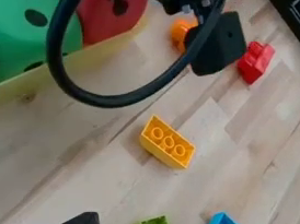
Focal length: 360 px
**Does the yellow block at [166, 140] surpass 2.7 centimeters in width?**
yes

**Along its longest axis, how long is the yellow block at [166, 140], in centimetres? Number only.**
6.4

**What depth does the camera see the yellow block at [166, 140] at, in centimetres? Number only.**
40.0

